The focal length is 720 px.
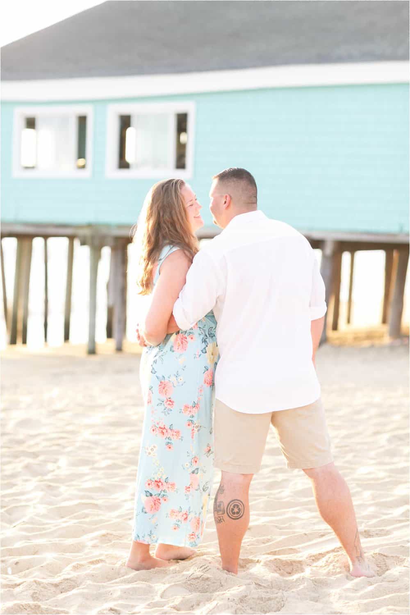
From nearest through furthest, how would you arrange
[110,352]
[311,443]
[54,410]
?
[311,443], [54,410], [110,352]

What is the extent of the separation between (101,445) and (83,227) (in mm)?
8653

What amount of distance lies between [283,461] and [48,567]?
2261 mm

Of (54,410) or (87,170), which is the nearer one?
(54,410)

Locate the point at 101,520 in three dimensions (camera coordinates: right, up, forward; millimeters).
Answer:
(-602, -1232, 4156)

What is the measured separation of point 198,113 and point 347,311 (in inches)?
358

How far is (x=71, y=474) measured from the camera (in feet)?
16.3

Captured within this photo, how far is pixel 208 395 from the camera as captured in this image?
3.33 meters

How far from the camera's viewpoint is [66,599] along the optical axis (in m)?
3.08

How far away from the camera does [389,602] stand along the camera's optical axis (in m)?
2.90

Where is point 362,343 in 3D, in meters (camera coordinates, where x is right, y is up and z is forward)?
(3.06, -0.70, 13.99)

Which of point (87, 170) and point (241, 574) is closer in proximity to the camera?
point (241, 574)

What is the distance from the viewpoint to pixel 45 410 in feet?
23.8

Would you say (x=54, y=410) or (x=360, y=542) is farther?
(x=54, y=410)

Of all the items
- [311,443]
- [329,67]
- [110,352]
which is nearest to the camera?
[311,443]

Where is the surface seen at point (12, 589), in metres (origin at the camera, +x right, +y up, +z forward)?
(-0.86, -1.26, 3.20)

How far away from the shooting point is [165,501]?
3.33 metres

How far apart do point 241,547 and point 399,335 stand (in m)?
11.4

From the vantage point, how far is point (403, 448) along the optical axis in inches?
216

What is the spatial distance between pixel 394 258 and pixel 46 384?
13065 mm

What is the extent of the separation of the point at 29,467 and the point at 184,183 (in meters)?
2.70

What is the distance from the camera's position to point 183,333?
3.29 metres

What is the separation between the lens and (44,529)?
4000mm
